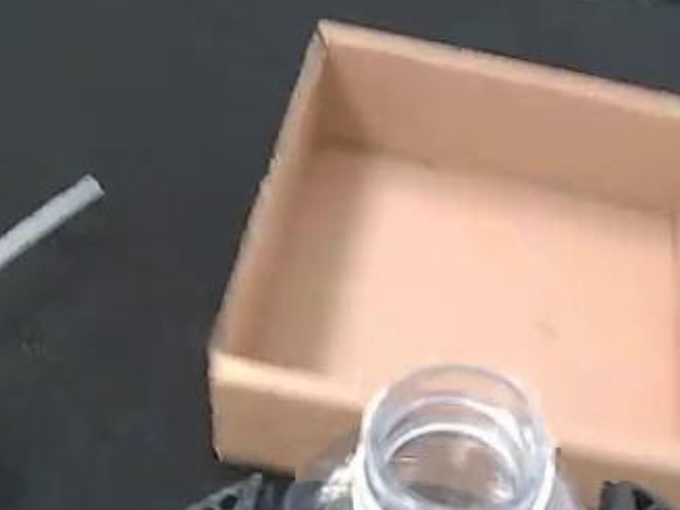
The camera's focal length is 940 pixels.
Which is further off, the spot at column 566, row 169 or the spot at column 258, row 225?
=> I think the spot at column 566, row 169.
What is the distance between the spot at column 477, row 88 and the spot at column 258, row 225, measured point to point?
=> I get 4.0 in.
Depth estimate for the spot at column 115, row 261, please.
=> I'd say 13.0 in.
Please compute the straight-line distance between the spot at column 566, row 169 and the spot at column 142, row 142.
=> It comes to 6.2 in.
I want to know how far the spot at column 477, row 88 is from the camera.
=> Its depth is about 13.1 in.
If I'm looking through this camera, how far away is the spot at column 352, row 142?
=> It's roughly 14.4 in from the lens.
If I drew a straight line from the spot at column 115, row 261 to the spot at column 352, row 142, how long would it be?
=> It comes to 3.9 in.
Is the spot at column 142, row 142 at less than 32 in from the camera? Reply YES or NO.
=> YES
